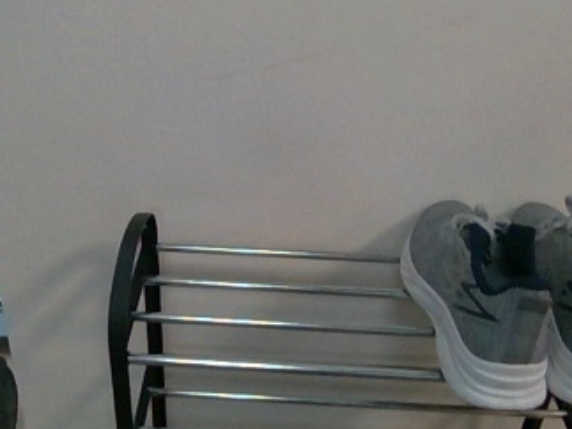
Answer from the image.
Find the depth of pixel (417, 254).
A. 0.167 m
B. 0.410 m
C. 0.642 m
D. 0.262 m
C
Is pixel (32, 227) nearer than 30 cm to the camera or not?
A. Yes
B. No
B
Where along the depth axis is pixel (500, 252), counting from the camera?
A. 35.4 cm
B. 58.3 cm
B
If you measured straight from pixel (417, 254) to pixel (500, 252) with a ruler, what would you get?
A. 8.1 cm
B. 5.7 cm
A
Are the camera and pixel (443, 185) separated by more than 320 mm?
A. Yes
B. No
A
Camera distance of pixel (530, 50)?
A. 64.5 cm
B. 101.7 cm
A
